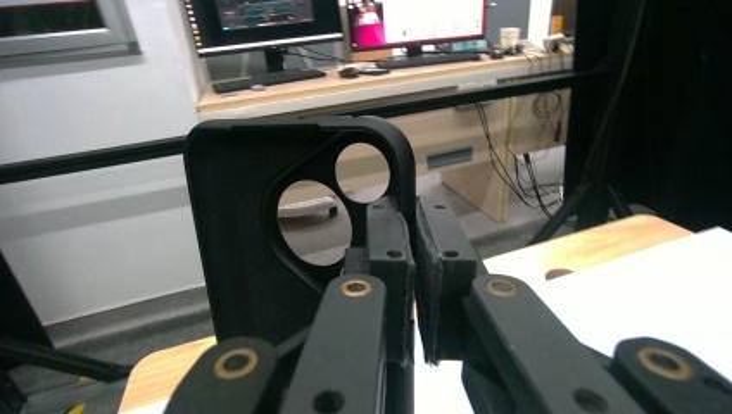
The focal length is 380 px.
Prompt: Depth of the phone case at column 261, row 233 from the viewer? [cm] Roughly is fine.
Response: Around 15cm

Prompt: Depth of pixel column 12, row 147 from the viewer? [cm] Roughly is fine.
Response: Around 107cm

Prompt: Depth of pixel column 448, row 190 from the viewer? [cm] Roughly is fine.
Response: Around 219cm

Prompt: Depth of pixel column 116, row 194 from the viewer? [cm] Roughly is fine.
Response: Around 123cm

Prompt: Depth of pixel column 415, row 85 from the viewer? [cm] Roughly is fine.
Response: Around 138cm

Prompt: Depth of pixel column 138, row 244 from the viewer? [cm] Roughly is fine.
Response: Around 132cm

